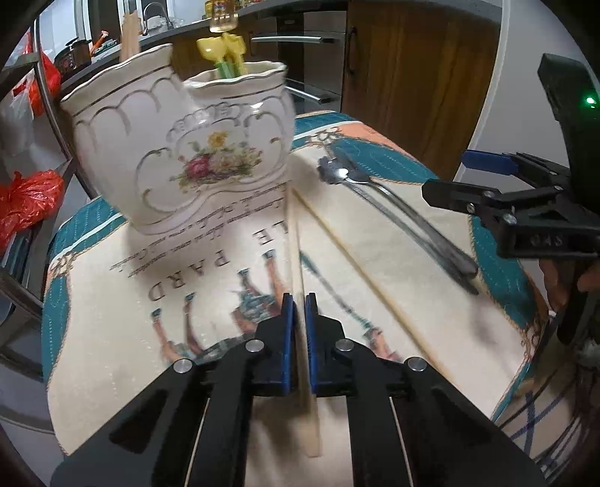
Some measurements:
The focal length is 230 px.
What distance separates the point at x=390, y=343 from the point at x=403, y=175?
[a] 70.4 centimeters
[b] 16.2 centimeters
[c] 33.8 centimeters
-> b
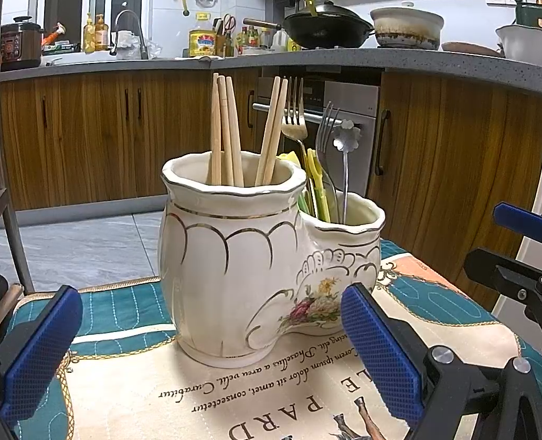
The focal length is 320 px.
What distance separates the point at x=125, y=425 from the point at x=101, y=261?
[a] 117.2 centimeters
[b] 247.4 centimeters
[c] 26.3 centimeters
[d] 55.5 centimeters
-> a
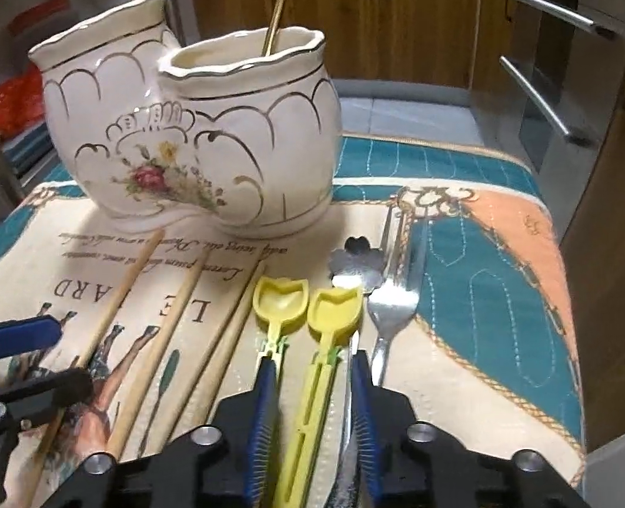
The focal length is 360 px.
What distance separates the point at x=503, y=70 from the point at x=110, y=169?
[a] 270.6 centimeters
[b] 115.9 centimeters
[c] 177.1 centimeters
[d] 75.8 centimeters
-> b
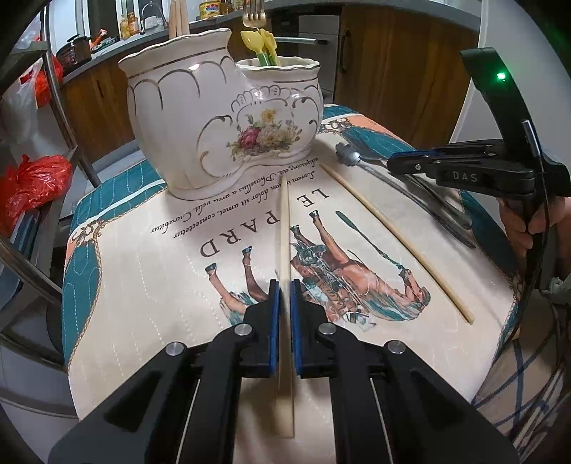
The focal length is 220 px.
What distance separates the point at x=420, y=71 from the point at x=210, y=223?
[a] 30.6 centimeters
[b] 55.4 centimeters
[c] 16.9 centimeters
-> b
